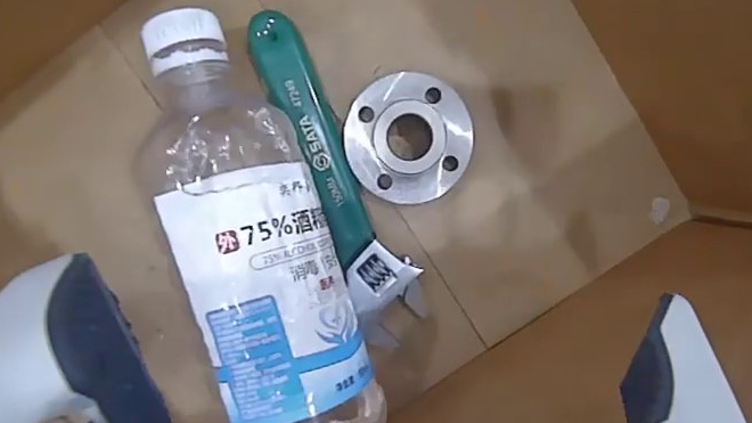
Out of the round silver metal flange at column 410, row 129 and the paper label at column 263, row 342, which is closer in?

paper label

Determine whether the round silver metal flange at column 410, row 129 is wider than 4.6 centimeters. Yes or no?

yes

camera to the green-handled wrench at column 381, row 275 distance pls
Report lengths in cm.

25.6

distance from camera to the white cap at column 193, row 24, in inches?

8.1

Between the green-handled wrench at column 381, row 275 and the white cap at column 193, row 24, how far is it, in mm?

130

